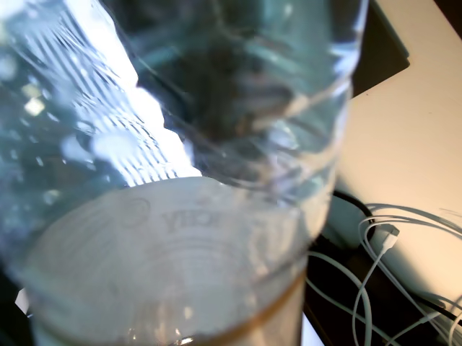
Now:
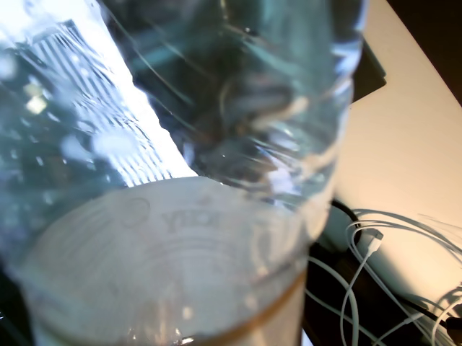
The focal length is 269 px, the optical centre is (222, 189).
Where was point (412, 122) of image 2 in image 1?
[437, 108]
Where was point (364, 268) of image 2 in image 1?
[377, 266]
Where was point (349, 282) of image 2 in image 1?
[361, 281]
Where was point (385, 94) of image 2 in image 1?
[407, 79]
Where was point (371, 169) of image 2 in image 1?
[388, 161]
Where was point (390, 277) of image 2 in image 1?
[405, 274]
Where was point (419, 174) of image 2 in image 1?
[443, 166]
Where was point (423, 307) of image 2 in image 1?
[440, 306]
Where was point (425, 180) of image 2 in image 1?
[449, 172]
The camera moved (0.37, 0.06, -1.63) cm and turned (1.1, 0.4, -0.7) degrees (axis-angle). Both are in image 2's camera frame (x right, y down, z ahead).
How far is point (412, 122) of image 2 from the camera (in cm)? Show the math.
Same point in image 1: (437, 108)
Lens distortion: small
Without the rotation = (437, 108) rotated by (-1.1, -0.4, 0.7) degrees = (434, 117)
Disparity in x = 434 - 412 = 22 px
Pixels from centre = 434 - 222 = 212 px
Depth = (focal length · move right - pixels from centre · move ahead) / disparity = (269 · 0.37 - 212 · (-1.63)) / 22 = (99.53 - (-345.56)) / 22 = 445.09 / 22 = 20.2 cm
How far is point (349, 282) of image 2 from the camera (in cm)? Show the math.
Same point in image 1: (361, 281)
Lens distortion: small
Without the rotation = (361, 281) rotated by (-1.1, -0.4, 0.7) degrees = (358, 288)
Disparity in x = 358 - 349 = 9 px, too small to triangulate
Depth ≈ 32.1 cm
